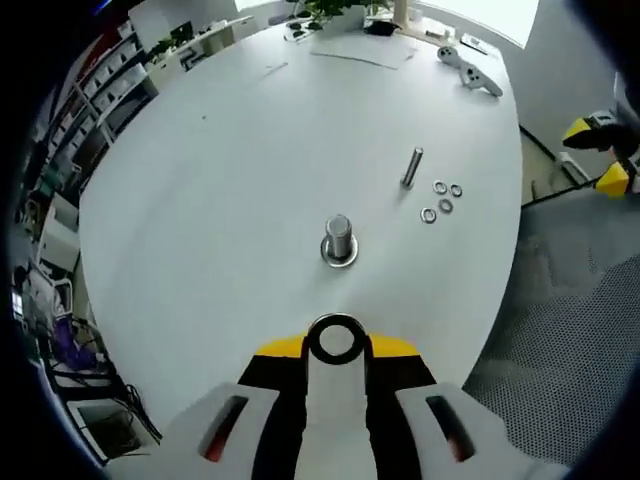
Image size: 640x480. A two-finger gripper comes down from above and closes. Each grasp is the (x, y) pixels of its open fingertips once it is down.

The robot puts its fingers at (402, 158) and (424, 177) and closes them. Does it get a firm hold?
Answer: Yes

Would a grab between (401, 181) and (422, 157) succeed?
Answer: Yes

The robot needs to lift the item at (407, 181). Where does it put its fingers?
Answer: [[403, 161], [421, 175]]

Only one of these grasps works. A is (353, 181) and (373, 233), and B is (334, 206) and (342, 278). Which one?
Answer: B

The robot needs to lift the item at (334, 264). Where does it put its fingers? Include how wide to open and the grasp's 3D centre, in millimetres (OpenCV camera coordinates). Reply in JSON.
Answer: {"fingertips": [[315, 243], [363, 240]], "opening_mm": 41, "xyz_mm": [6, -1, 180]}

